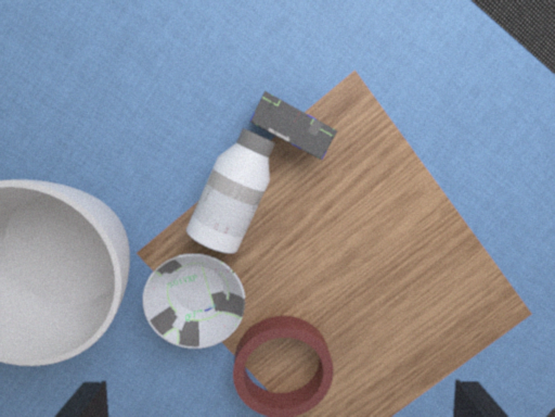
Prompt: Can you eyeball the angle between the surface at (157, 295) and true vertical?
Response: 37°.

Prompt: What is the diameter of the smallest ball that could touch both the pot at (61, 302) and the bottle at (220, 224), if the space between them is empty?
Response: 2.0 inches.

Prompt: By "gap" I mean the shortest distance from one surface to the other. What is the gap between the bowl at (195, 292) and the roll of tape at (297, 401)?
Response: 0.8 inches.

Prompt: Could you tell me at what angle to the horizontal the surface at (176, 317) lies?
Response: 51°.

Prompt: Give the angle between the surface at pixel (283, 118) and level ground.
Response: 0°.

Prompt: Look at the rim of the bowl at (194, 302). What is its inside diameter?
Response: 3.4 inches.

